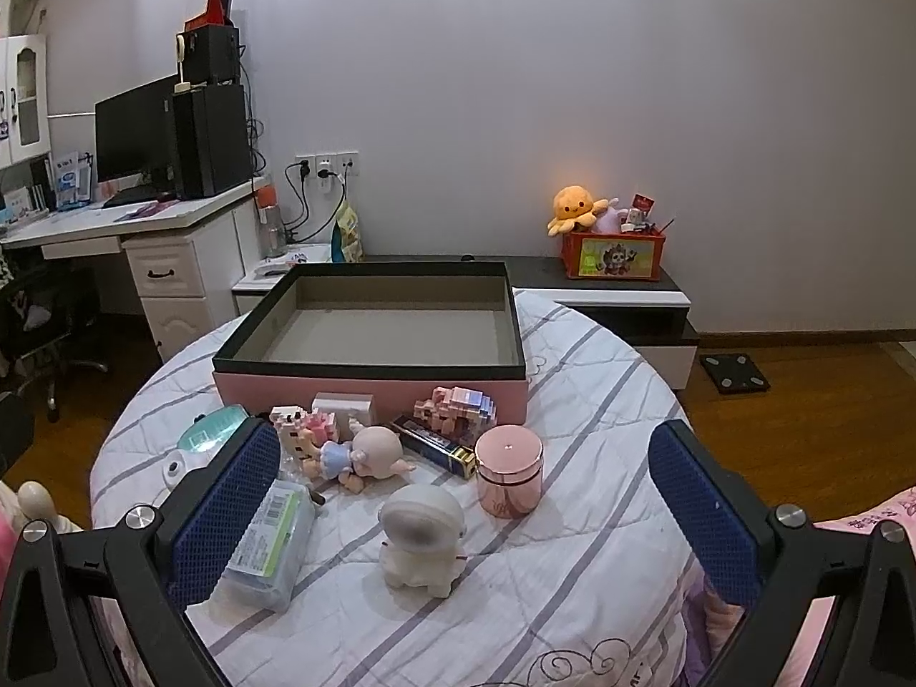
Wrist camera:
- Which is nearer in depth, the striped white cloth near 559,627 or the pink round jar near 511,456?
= striped white cloth
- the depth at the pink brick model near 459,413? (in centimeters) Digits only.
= 32.7
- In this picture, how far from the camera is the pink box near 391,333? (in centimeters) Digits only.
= 50.4
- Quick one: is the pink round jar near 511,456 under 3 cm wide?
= no
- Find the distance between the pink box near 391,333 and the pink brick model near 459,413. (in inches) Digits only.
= 7.9
